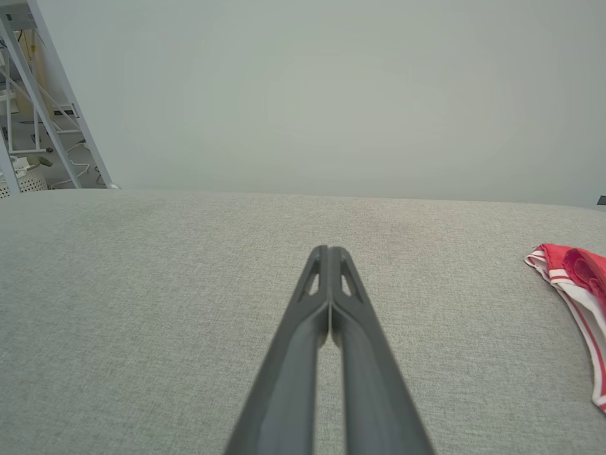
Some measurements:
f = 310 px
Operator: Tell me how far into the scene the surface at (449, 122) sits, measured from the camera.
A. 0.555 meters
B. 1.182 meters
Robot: A
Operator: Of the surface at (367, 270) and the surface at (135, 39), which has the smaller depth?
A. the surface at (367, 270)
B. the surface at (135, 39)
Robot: A
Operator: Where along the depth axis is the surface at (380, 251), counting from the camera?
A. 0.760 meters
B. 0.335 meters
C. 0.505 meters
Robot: B
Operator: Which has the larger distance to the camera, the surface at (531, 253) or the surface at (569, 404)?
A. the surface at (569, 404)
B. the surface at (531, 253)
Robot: B
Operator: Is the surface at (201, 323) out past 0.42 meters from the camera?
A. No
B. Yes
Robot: A
